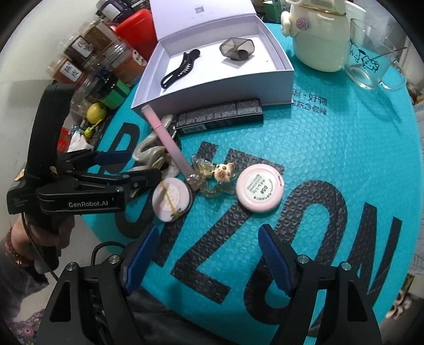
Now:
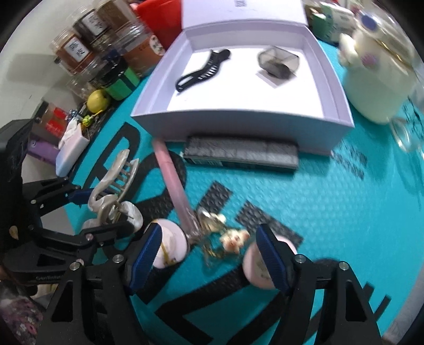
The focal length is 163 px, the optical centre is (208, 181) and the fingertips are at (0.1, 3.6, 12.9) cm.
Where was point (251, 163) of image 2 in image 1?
[226, 118]
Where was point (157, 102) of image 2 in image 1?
[149, 96]
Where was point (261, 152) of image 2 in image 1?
[232, 110]
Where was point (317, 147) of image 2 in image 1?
[276, 99]
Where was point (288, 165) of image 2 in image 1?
[254, 113]
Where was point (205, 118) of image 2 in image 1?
[186, 95]
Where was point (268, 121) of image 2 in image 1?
[230, 86]
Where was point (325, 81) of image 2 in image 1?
[274, 50]
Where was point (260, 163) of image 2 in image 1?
[232, 116]
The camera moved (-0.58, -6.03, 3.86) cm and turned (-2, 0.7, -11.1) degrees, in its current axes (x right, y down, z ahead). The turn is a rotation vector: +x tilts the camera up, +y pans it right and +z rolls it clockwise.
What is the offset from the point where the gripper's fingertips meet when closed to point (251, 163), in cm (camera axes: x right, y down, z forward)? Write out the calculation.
Same point in image 1: (226, 118)
Lens distortion: small
With the camera's turn undone = (226, 118) rotated by (2, -0.7, 11.1) degrees = (237, 116)
Disparity in y = 116 − 163 = -47 px
Pixels from centre = 116 − 181 = -65 px
Depth = (focal length × move down − pixels from centre × move ahead) / disparity = (163 × (-6.03) − (-65) × 3.86) / (-47) = (-982.89 − (-250.9)) / (-47) = -731.99 / (-47) = 15.6 cm
Right of the camera = (x − centre x) × depth / focal length = (251 − 208) × 15.6 / 163 = 4.1 cm
Down from the camera = (y − centre y) × depth / focal length = (163 − 181) × 15.6 / 163 = -1.7 cm
Offset = (right, down, depth) − fingertips = (4.1, -1.7, 15.6) − (0.1, 3.6, 12.9) = (4.0, -5.3, 2.7) cm
Between the fingers? no
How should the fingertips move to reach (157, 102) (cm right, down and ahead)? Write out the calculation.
Same point in image 1: (149, 96)
Lens distortion: too large to triangulate
Depth by eye ≈ 19.1 cm
Right of the camera ≈ -6.8 cm
Down from the camera ≈ -10.5 cm
Offset = (right, down, depth) − fingertips = (-6.8, -10.5, 19.1) − (0.1, 3.6, 12.9) = (-6.9, -14.1, 6.2) cm
Between the fingers? no
